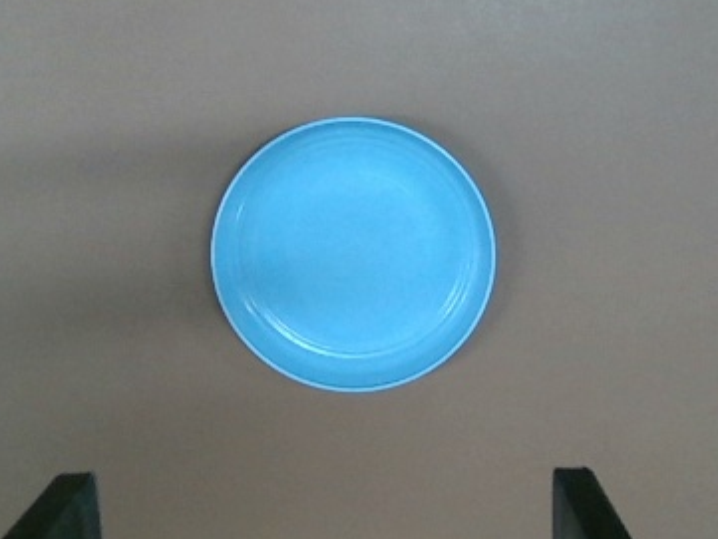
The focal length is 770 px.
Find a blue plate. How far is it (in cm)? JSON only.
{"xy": [355, 247], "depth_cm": 55.2}
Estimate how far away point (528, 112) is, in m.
0.533
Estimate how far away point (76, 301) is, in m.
0.565
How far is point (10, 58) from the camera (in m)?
0.530
